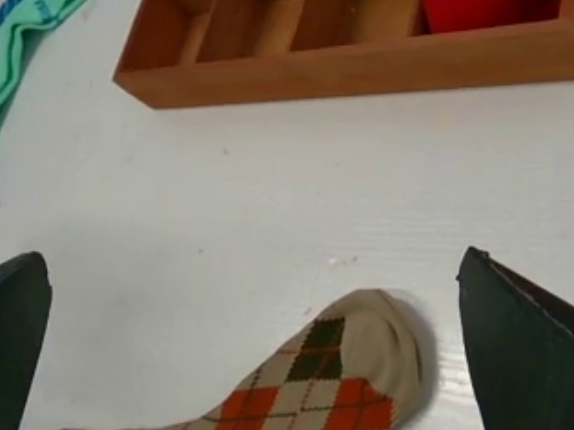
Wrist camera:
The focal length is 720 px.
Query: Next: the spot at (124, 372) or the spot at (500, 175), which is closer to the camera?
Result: The spot at (500, 175).
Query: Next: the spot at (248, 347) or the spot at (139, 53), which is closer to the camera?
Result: The spot at (248, 347).
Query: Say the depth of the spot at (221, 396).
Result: Roughly 43.9 centimetres.
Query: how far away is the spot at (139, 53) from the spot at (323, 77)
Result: Roughly 18.2 centimetres.
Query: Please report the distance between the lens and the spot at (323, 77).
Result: Roughly 45.2 centimetres.
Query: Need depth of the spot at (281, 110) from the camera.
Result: Roughly 50.0 centimetres.
